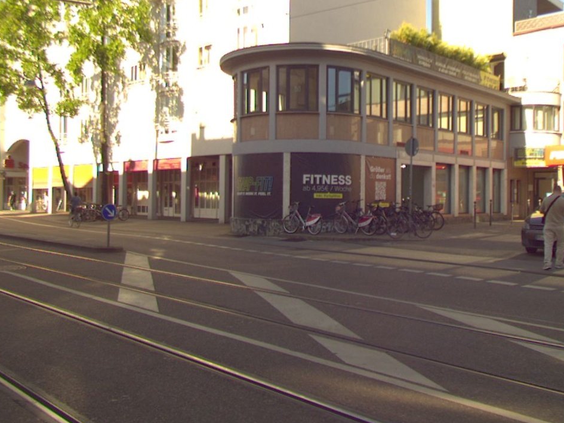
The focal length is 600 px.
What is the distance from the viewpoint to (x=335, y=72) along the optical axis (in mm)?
21135

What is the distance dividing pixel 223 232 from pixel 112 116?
53.5ft

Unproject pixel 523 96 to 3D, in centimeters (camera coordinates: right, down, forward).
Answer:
(1268, -588, 3061)

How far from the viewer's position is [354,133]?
2150 centimetres

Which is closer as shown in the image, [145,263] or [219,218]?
[145,263]

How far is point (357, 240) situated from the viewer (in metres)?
19.6

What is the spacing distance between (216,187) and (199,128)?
4.78 meters

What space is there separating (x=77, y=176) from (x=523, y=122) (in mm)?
29096

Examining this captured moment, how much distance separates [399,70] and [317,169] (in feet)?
17.8

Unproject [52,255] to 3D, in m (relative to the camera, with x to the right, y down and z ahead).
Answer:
(-5.99, 1.12, 15.90)

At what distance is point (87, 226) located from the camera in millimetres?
33403

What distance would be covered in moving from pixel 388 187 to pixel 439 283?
1204cm

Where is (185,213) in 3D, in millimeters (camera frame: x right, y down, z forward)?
(-5270, 61, 32917)

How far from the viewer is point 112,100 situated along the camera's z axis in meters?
38.4

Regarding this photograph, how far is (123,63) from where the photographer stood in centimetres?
3743

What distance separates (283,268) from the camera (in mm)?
13567

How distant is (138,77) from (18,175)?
25.3m

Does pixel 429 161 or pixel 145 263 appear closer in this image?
pixel 145 263

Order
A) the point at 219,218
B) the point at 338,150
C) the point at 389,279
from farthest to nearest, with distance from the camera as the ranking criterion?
1. the point at 219,218
2. the point at 338,150
3. the point at 389,279

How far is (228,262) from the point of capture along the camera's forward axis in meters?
14.7

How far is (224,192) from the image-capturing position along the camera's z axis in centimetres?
3058

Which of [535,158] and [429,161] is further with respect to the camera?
[535,158]

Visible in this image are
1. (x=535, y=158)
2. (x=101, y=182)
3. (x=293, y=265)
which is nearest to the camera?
(x=293, y=265)
